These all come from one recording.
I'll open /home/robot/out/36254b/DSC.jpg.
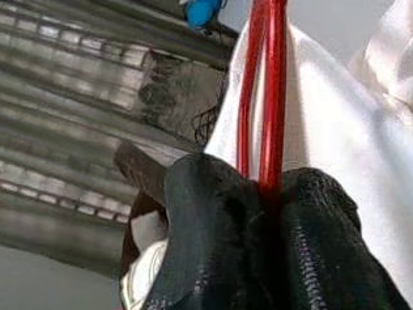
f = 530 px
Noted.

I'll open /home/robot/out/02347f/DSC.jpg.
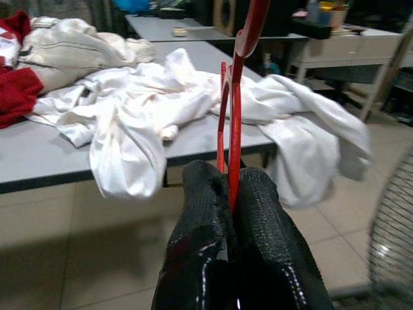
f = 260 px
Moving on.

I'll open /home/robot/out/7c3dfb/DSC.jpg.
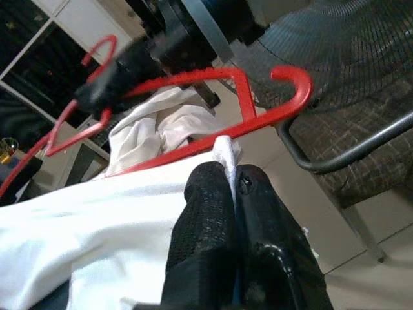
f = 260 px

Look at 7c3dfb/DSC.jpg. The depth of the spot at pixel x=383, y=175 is 495 millimeters.
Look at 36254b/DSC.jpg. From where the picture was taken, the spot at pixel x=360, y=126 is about 196 millimeters away.
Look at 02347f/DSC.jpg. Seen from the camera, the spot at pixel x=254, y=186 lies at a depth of 75 millimeters.
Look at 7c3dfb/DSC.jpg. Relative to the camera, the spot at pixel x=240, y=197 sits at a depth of 76 millimeters.
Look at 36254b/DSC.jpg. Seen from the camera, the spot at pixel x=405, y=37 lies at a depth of 218 millimeters.
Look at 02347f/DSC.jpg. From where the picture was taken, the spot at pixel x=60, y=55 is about 451 millimeters away.
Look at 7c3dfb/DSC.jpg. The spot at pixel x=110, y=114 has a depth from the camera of 199 millimeters.
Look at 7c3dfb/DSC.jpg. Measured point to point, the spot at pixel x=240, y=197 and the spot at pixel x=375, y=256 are 842 millimeters apart.
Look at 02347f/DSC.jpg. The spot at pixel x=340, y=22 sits 1140 millimeters from the camera.
